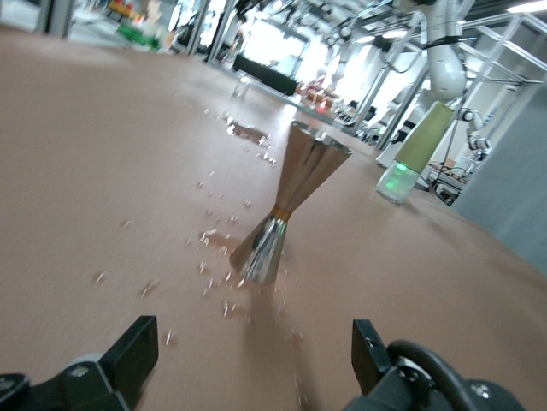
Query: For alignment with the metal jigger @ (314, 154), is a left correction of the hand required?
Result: nope
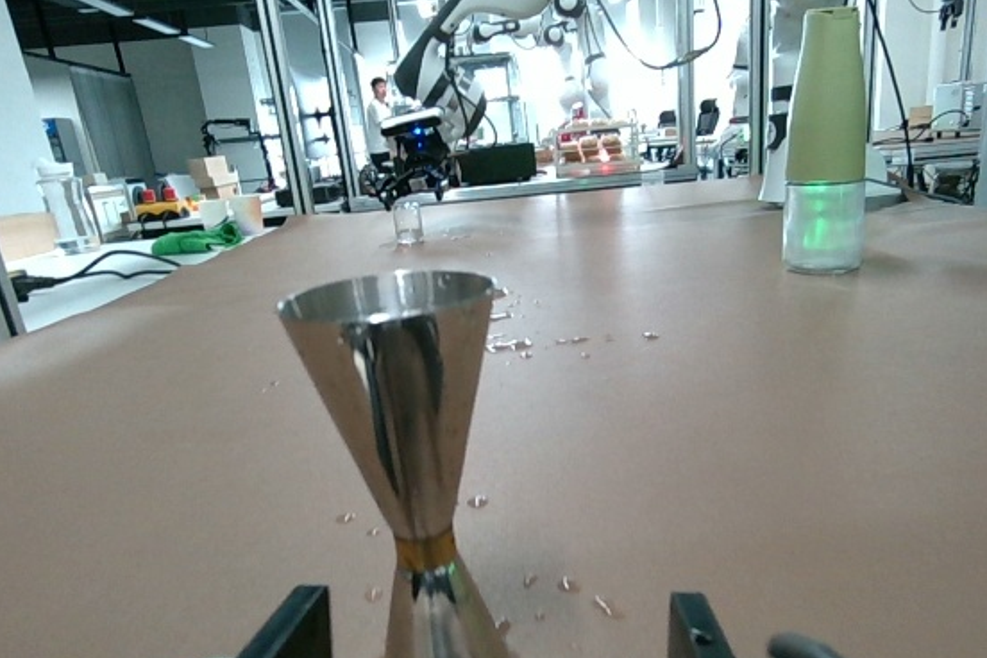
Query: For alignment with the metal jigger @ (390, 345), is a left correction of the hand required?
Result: yep
